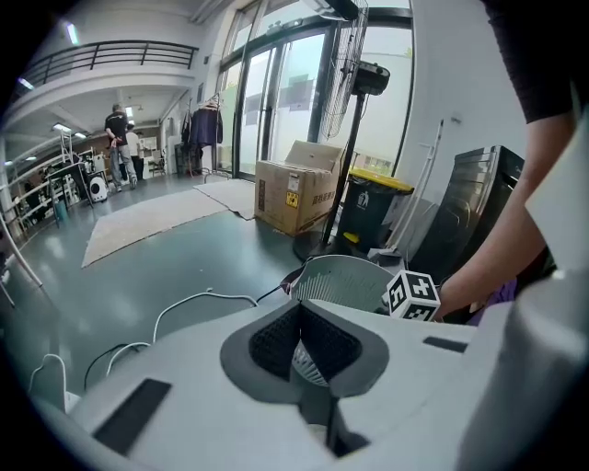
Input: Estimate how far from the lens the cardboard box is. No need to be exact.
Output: Approx. 872 millimetres.
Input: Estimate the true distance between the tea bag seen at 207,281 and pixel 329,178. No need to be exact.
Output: I don't see any tea bag in this image.
